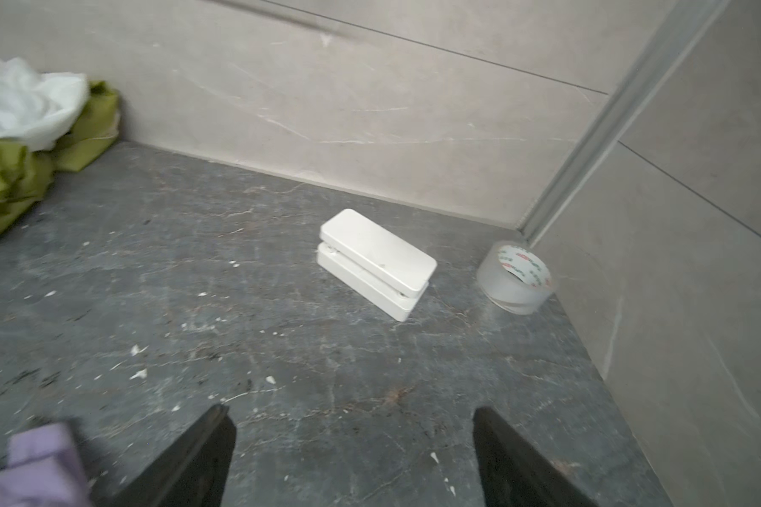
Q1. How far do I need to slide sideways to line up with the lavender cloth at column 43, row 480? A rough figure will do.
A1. 19 cm left

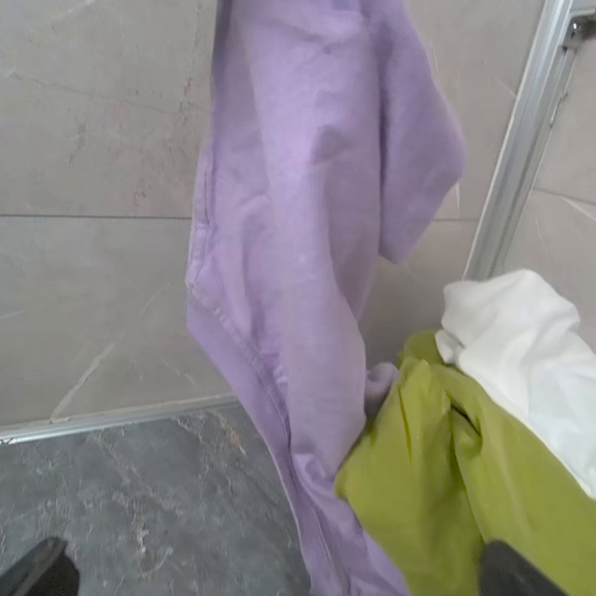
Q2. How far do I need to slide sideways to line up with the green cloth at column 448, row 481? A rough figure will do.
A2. 11 cm right

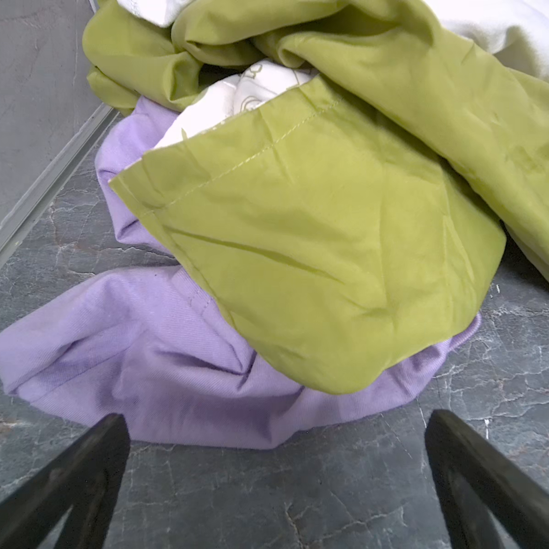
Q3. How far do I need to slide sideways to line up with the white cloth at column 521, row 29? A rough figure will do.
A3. 13 cm right

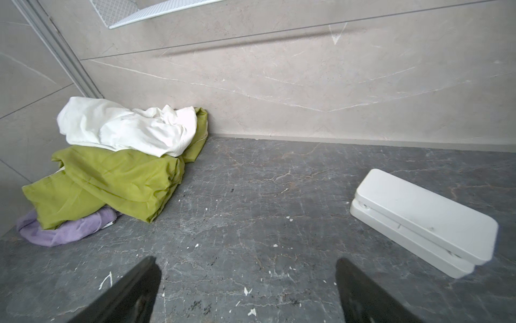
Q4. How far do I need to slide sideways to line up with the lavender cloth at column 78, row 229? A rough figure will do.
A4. 32 cm left

